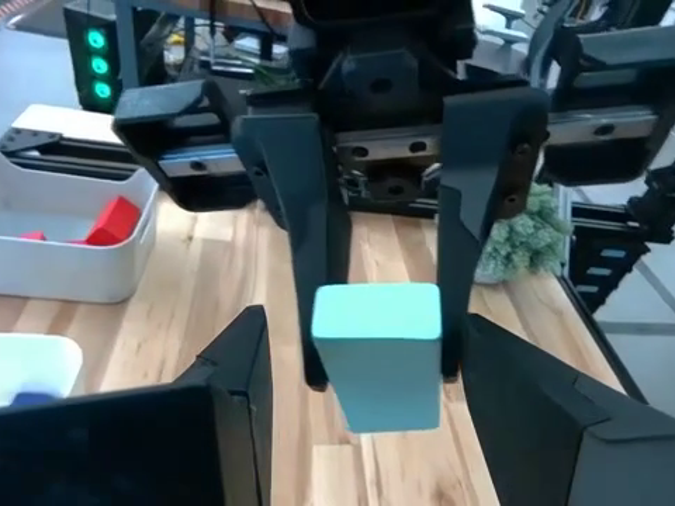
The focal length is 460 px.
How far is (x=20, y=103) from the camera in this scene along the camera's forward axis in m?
2.321

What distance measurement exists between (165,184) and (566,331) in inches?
20.74

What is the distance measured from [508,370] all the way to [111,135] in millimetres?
719

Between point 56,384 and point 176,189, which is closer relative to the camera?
point 176,189

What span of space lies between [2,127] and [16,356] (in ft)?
7.573

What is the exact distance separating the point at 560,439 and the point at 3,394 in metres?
0.426

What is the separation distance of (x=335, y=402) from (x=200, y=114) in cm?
32.5

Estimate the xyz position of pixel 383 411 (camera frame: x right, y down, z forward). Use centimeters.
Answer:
(1.4, 4.7, 13.4)

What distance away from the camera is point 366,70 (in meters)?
0.139

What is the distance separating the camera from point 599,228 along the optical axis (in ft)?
2.398

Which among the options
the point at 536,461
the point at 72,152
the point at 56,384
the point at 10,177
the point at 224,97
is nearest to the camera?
the point at 536,461

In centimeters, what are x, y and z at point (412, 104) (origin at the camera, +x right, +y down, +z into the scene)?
(2.5, -4.9, 14.9)

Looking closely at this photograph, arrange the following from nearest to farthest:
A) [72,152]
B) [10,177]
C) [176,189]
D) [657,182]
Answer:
[176,189] < [10,177] < [72,152] < [657,182]

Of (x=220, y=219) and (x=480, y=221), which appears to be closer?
(x=480, y=221)

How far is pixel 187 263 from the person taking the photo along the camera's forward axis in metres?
0.524

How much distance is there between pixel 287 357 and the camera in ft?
1.482

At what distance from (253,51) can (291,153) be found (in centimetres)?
304.4

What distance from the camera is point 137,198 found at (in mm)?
522

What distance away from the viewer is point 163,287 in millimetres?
490

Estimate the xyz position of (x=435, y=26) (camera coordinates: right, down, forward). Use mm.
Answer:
(30, -70, 139)

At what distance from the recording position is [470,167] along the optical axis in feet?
0.465

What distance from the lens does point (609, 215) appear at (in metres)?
0.764
